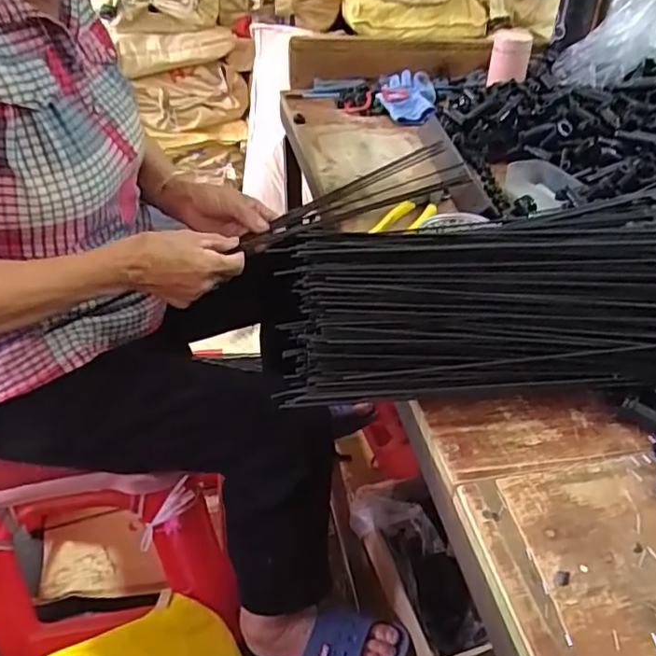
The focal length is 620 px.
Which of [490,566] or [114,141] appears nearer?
[490,566]

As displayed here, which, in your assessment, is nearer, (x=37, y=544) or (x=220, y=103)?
(x=37, y=544)

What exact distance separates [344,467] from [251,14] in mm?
1521

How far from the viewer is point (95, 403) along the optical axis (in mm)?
677

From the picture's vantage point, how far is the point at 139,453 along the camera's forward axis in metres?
0.717

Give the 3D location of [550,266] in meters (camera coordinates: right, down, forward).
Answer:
(0.176, -0.048, 0.479)

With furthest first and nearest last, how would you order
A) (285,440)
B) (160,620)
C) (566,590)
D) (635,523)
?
1. (160,620)
2. (285,440)
3. (635,523)
4. (566,590)

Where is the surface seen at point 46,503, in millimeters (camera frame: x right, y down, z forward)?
(-368, 231, 822)

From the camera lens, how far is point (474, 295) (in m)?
0.478

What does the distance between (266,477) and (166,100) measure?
1.834 metres

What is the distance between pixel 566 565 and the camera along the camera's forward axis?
1.215ft

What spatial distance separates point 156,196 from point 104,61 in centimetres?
16.5

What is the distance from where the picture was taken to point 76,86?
68.6 cm

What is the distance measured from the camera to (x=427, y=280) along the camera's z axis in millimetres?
483

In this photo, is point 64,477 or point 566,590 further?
point 64,477

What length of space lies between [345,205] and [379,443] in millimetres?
582

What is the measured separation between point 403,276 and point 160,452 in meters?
0.387

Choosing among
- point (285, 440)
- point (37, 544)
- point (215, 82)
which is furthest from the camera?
point (215, 82)

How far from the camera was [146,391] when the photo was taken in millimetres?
699

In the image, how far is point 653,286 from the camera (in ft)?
1.535

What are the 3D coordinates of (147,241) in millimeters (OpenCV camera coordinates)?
(-180, -87, 634)

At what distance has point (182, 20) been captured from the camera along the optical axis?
210.2 centimetres

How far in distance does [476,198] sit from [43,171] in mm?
483
